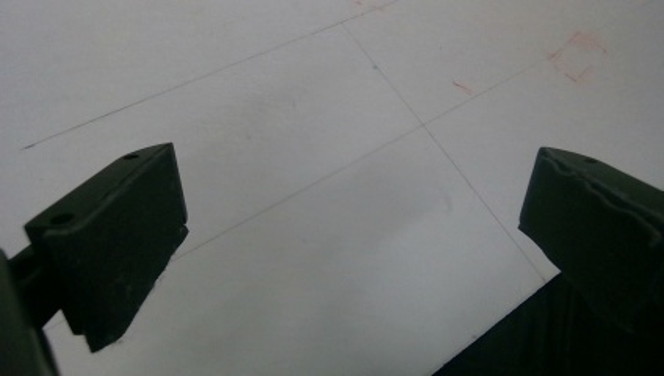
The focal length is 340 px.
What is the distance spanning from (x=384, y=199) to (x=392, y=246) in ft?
0.083

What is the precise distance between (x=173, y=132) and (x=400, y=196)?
0.128 metres

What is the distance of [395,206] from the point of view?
0.180m

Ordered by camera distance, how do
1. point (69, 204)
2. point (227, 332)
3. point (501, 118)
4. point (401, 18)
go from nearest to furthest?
point (69, 204) → point (227, 332) → point (501, 118) → point (401, 18)

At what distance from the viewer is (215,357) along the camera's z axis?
0.474 ft

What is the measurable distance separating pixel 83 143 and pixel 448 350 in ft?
0.685

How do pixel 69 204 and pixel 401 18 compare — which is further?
pixel 401 18

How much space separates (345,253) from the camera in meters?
0.168

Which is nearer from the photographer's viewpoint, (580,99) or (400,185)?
(400,185)

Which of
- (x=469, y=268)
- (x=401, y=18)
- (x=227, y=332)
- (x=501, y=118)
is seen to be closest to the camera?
(x=227, y=332)

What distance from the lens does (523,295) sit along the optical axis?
0.556 ft

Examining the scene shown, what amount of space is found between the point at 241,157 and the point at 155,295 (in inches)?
3.06

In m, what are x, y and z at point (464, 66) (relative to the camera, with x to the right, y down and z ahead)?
(0.088, -0.080, 0.222)

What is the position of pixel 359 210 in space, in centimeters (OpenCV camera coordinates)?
(1.5, 1.2, 17.7)

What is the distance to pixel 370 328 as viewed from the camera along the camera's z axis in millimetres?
156

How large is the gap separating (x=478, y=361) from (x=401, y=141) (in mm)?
117

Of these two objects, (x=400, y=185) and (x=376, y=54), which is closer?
(x=400, y=185)

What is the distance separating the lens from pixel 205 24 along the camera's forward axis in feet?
0.703

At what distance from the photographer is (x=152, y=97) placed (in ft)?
0.623

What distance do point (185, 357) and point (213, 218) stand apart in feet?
0.204

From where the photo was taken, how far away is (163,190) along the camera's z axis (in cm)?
7.9

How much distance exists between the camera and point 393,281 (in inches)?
6.50

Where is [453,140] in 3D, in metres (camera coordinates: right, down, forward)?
(0.073, -0.028, 0.200)
